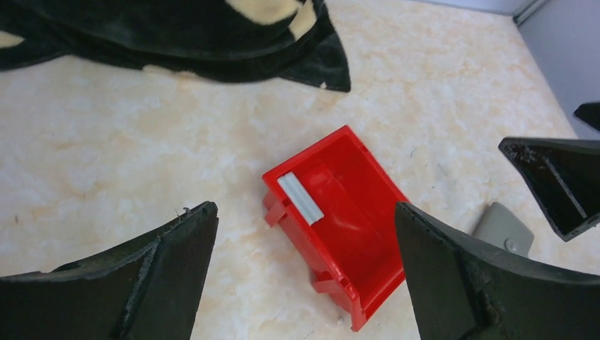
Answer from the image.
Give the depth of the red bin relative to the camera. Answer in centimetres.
around 37.2 cm
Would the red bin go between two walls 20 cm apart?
yes
